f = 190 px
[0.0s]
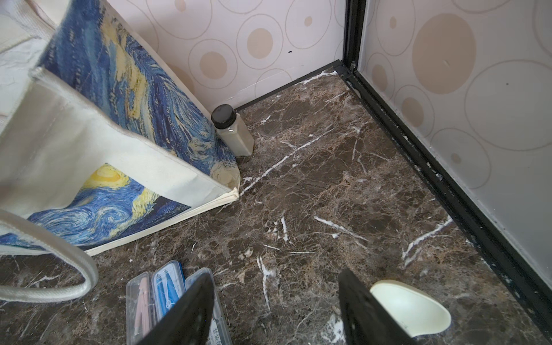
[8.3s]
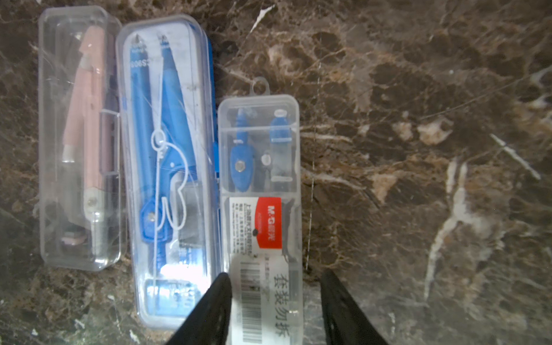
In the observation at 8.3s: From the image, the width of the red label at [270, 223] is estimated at 0.013 m.
